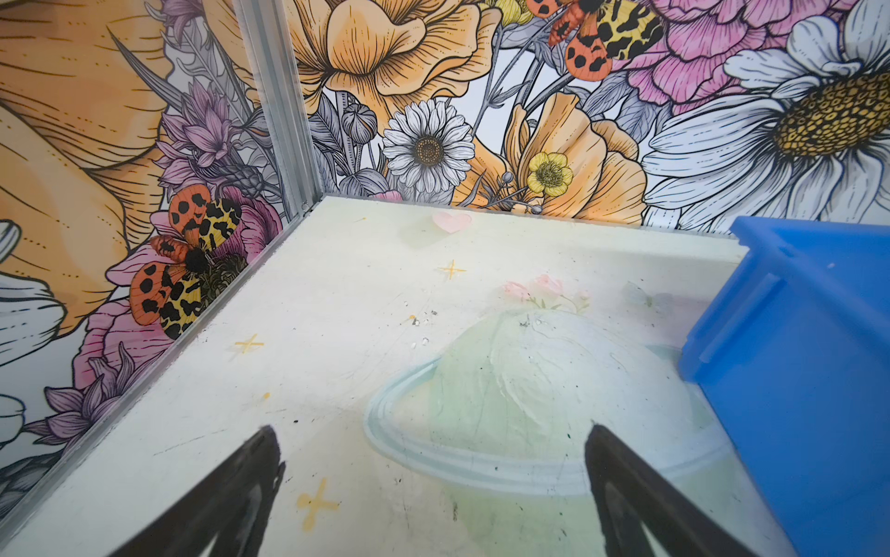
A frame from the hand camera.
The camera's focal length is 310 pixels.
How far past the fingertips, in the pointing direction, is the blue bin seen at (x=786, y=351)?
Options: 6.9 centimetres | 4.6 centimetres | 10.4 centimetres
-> 6.9 centimetres
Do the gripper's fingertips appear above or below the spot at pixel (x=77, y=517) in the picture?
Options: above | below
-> above
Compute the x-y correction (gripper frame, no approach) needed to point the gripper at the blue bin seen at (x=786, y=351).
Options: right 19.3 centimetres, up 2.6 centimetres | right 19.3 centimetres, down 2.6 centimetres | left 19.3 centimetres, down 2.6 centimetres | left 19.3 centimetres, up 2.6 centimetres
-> right 19.3 centimetres, down 2.6 centimetres
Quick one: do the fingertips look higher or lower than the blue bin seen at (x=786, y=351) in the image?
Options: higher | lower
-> lower
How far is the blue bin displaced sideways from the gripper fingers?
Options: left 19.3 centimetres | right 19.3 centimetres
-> right 19.3 centimetres
